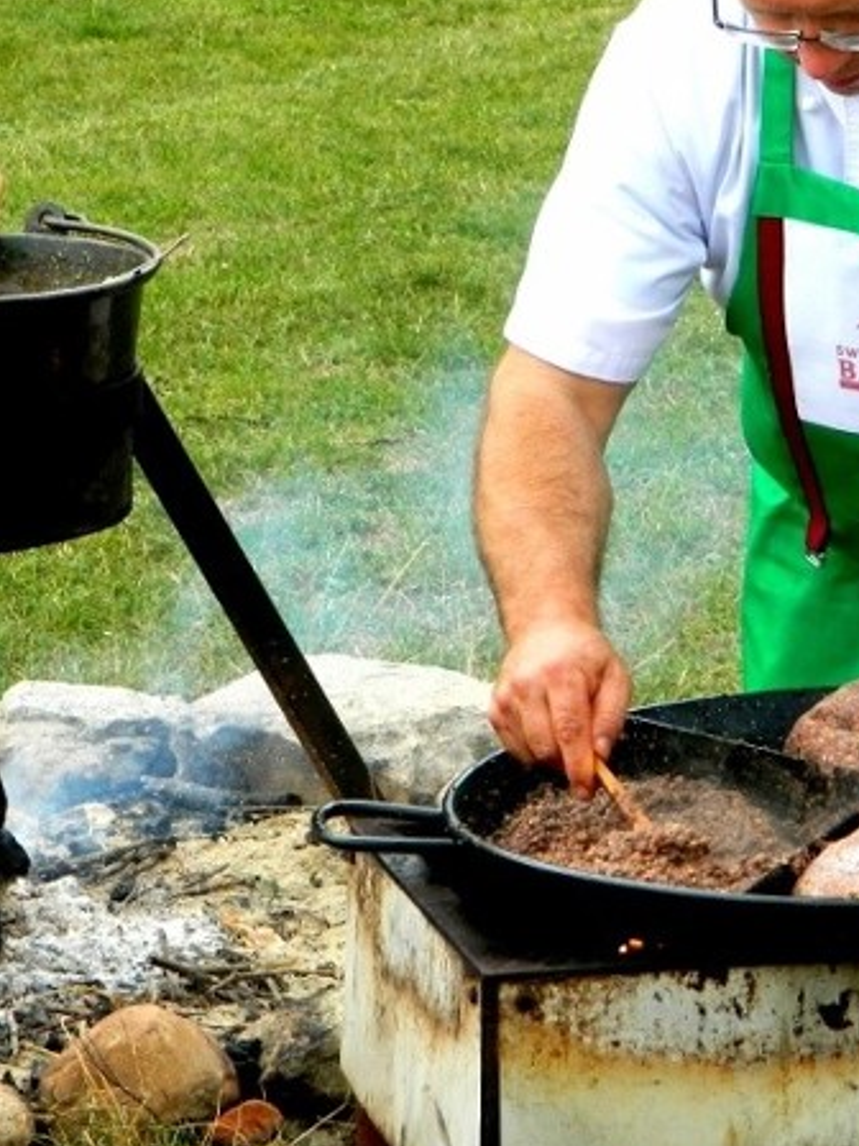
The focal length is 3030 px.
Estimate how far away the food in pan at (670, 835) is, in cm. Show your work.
Edge pixels: (510, 813), (801, 854)
Actual size ≈ 26.1 cm
Size in the image = √((801 − 510)² + (854 − 813)²) = 294 px
Depth = focal length × actual size ÷ size in the image = 3030 × 26.1 ÷ 294 = 269.0 cm
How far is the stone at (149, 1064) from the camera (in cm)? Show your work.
Edge pixels: (39, 1078), (237, 1091)
Actual size ≈ 26.6 cm
Size in the image = √((237 − 39)² + (1091 − 1078)²) = 198 px
Depth = focal length × actual size ÷ size in the image = 3030 × 26.6 ÷ 198 = 407.1 cm
